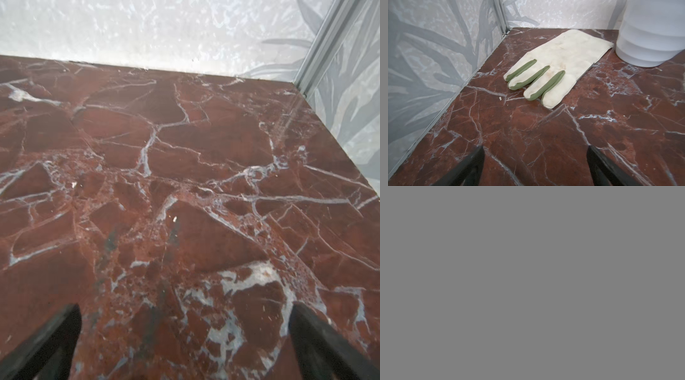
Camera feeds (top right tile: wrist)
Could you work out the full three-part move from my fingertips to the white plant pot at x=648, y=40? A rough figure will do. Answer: right 0.19m / up 0.08m / forward 0.13m
